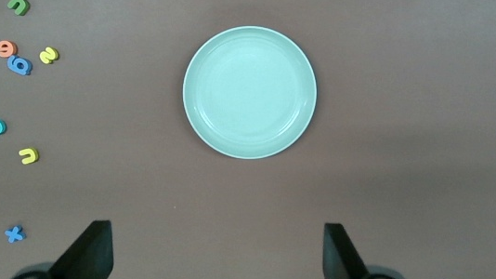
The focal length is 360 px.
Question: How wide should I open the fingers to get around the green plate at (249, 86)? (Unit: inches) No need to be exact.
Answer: The estimated width of the green plate at (249, 86) is 8 inches.

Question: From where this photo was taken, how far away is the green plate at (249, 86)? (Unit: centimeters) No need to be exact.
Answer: The green plate at (249, 86) has a depth from the camera of 55 centimeters.

